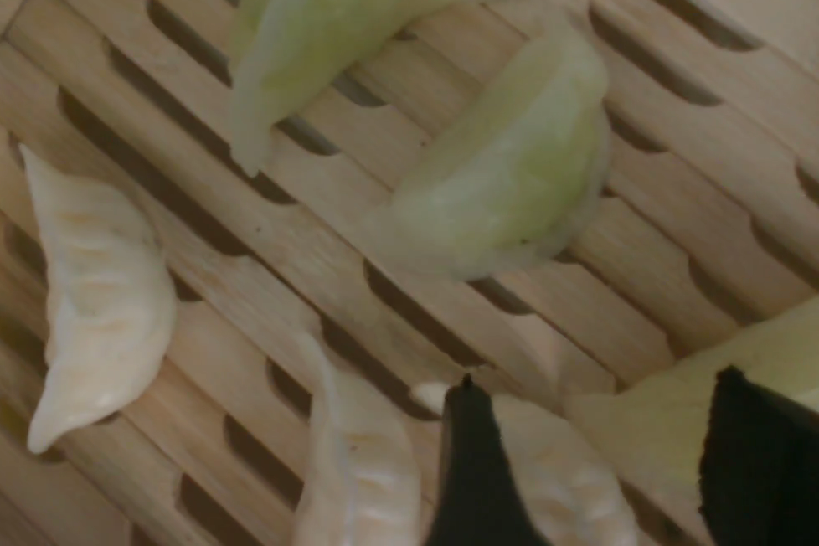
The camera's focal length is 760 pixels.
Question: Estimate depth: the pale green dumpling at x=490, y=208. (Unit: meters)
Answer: About 0.144 meters.

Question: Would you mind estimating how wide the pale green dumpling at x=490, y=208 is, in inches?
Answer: About 1.2 inches.

